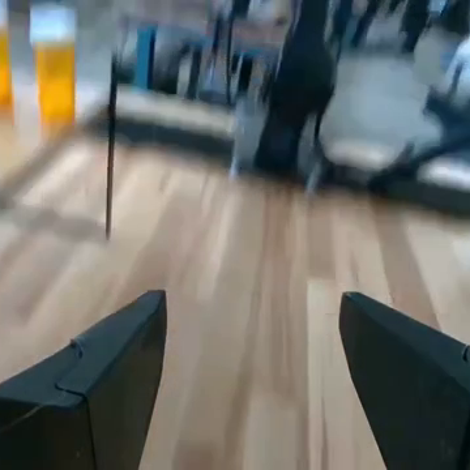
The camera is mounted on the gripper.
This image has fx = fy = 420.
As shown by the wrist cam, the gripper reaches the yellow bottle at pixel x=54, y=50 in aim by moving up.
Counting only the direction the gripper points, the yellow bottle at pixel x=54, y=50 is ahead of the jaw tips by 19.1 cm.
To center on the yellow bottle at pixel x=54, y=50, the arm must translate left.
